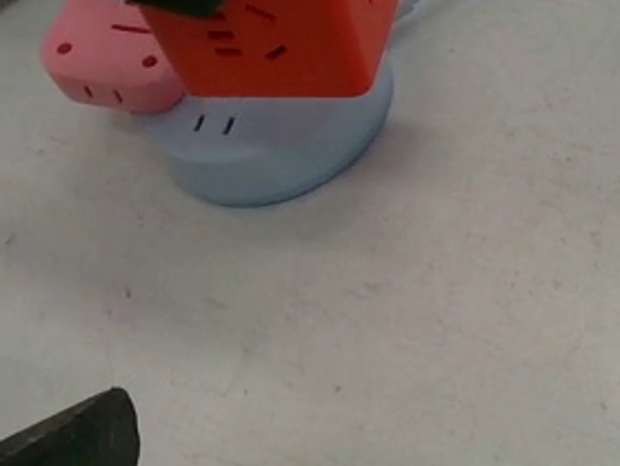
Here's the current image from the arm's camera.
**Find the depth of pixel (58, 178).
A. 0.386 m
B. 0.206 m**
A

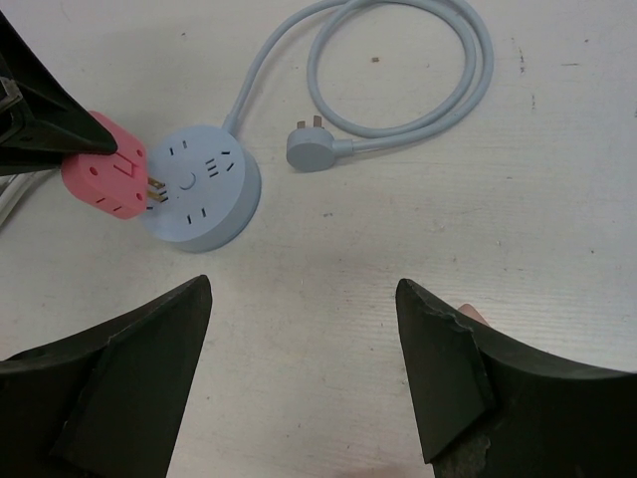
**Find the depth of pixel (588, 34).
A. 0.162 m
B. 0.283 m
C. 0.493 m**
B

